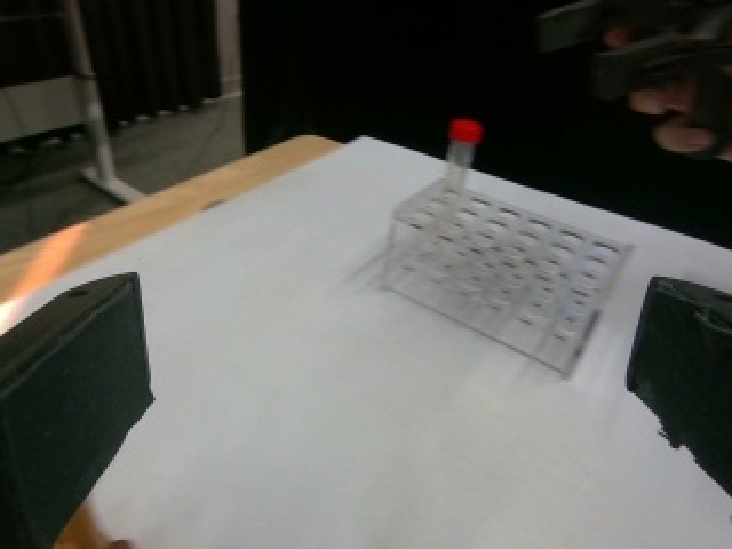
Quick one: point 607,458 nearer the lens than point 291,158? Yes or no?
Yes.
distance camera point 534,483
Estimated at 27.7 centimeters.
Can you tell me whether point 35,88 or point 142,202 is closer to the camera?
Point 142,202 is closer to the camera.
